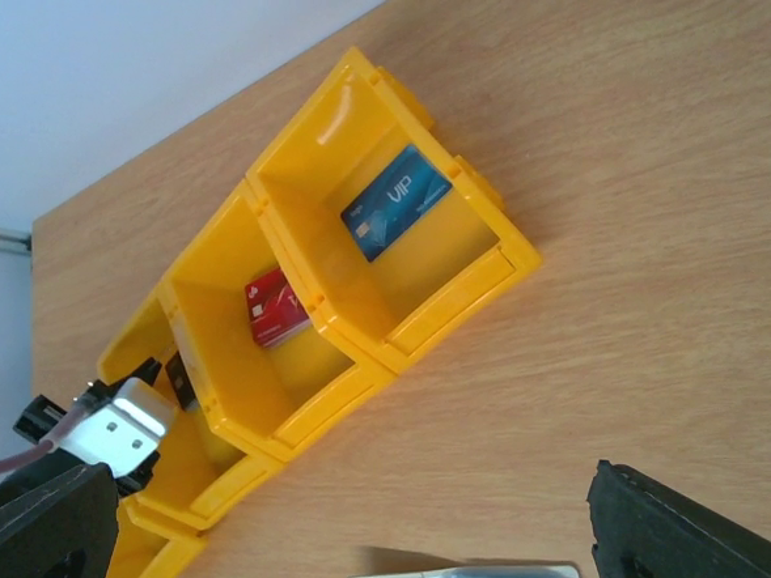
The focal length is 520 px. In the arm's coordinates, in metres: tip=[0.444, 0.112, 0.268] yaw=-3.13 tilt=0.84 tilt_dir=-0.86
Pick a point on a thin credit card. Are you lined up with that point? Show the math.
Thin credit card: at (409, 188)
Going straight down, the gripper lands at: (605, 423)
Offset right in the image ≈ -0.121 m
Offset up in the image ≈ 0.168 m
Image right, in the arm's axes = (cos(yaw), sin(yaw)) = (cos(-3.13), sin(-3.13)) = (-1.000, -0.012)
Image up, in the arm's axes = (-sin(yaw), cos(yaw)) = (0.012, -1.000)
Move = offset right * image right + offset up * image up = -0.121 * (-1.000, -0.012) + 0.168 * (0.012, -1.000) = (0.123, -0.167) m
New position = tip + move = (0.444, 0.112) + (0.123, -0.167) = (0.567, -0.055) m
Distance to move = sqrt(0.123^2 + (-0.167)^2) = 0.207 m
Lined up (within 0.02 m)? 0.207 >= 0.02, so no
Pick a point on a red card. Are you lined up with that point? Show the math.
Red card: at (275, 307)
Going straight down, the gripper lands at: (605, 423)
Offset right in the image ≈ -0.247 m
Offset up in the image ≈ 0.089 m
Image right, in the arm's axes = (cos(yaw), sin(yaw)) = (cos(-3.13), sin(-3.13)) = (-1.000, -0.012)
Image up, in the arm's axes = (-sin(yaw), cos(yaw)) = (0.012, -1.000)
Move = offset right * image right + offset up * image up = -0.247 * (-1.000, -0.012) + 0.089 * (0.012, -1.000) = (0.248, -0.086) m
New position = tip + move = (0.444, 0.112) + (0.248, -0.086) = (0.692, 0.026) m
Distance to move = sqrt(0.248^2 + (-0.086)^2) = 0.262 m
Lined up (within 0.02 m)? 0.262 >= 0.02, so no
